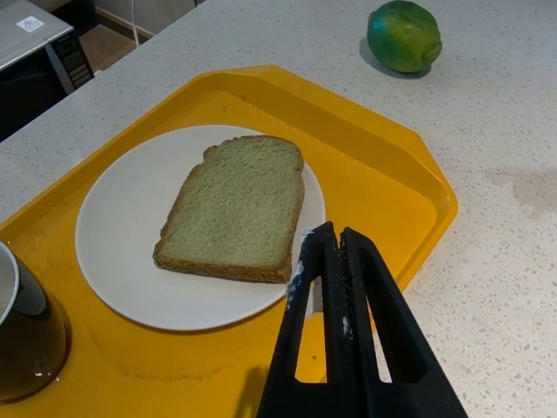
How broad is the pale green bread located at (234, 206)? 0.101 m
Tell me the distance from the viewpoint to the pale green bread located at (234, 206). 0.366 m
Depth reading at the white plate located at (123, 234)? 0.375 m
